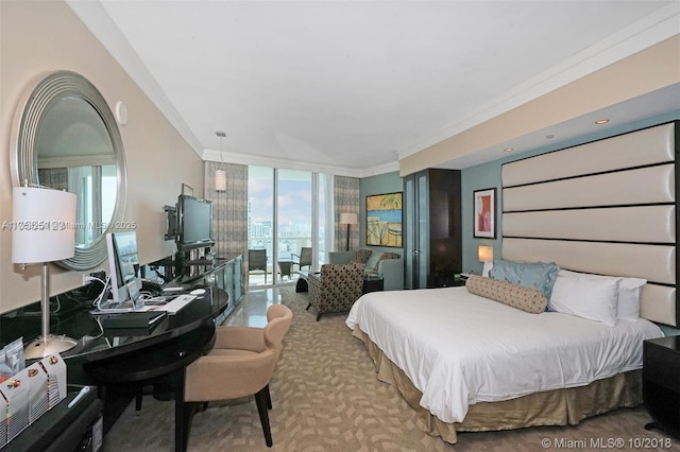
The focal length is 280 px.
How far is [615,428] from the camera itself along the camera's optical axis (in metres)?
1.99

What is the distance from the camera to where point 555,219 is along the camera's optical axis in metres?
3.04

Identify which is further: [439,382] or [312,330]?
[312,330]

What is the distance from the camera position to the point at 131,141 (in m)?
2.32

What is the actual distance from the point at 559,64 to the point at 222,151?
16.5ft

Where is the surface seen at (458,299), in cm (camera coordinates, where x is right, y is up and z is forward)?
(123, -77, 295)

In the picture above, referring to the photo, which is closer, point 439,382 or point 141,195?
point 439,382

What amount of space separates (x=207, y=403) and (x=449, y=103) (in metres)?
3.73

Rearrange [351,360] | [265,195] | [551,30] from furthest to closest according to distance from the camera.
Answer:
1. [265,195]
2. [351,360]
3. [551,30]

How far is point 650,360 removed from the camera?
1.96m

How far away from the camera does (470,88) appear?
9.35 feet

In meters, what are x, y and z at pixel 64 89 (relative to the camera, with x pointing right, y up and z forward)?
(-1.46, 0.72, 1.50)

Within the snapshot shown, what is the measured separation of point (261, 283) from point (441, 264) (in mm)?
3848

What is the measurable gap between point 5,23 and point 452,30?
2.40 meters

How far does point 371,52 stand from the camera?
225 cm

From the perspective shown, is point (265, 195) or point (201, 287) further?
point (265, 195)

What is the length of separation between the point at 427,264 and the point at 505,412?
2.85 metres

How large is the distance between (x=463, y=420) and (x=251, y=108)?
360 cm

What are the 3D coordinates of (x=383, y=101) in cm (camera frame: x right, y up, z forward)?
(48, 139, 315)

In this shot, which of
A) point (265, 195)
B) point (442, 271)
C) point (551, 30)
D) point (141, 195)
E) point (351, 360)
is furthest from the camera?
point (265, 195)

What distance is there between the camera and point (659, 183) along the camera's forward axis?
2.24m

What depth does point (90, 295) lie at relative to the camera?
1729mm

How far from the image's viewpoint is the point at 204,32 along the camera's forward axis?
2035mm
